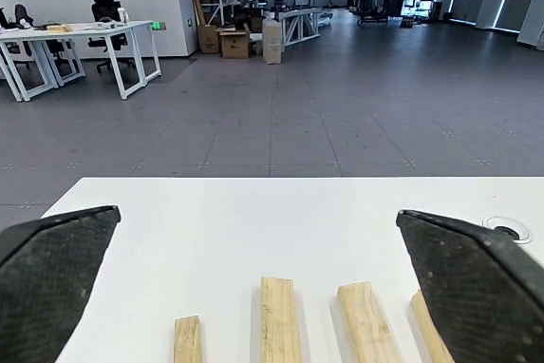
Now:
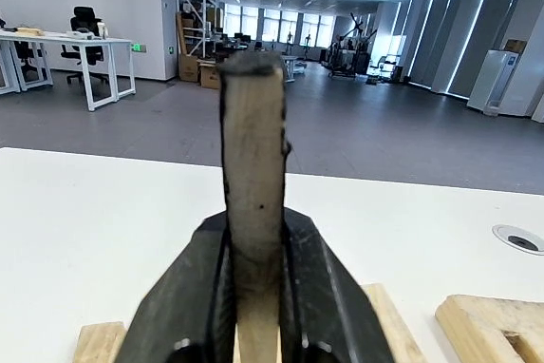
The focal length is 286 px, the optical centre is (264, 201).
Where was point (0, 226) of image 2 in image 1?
hidden
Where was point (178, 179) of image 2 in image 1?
[216, 193]
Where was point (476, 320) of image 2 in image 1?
hidden
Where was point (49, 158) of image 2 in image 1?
[118, 184]
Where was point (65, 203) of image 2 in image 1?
[140, 224]
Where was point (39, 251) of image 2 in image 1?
[132, 266]
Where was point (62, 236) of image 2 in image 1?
[144, 252]
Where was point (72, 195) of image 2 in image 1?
[142, 216]
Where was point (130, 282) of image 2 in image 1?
[196, 286]
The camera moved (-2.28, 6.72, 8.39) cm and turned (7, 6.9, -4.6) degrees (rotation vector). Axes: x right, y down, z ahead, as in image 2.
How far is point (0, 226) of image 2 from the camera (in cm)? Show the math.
Same point in image 1: hidden, so can't triangulate
Estimated depth ≈ 27.7 cm
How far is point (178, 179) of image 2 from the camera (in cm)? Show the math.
Same point in image 1: (216, 193)
Lens distortion: small
Corrected for the turn = (216, 193) rotated by (-7, -6.9, 4.6) degrees = (179, 223)
Shift in y = 223 - 179 = 44 px
Pixels from centre = 223 - 201 = 22 px
Depth = (focal length * move down - pixels from centre * move ahead) / shift = (286 * 6.72 - 22 * 8.39) / 44 = (1921.92 - 184.58) / 44 = 1737.34 / 44 = 39.5 cm
